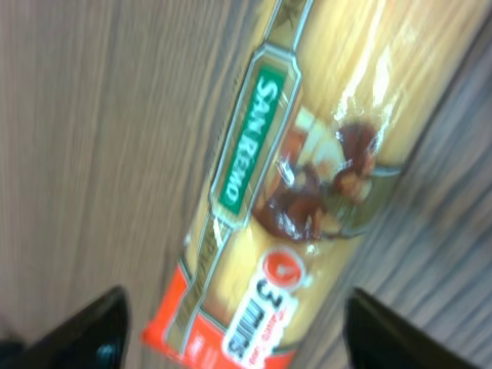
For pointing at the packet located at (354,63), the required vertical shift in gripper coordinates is up.
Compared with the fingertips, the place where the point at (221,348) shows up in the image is lower.
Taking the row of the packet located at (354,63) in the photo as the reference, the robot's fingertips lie below it.
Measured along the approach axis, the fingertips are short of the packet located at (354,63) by 1.9 in.
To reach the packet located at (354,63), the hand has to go right.
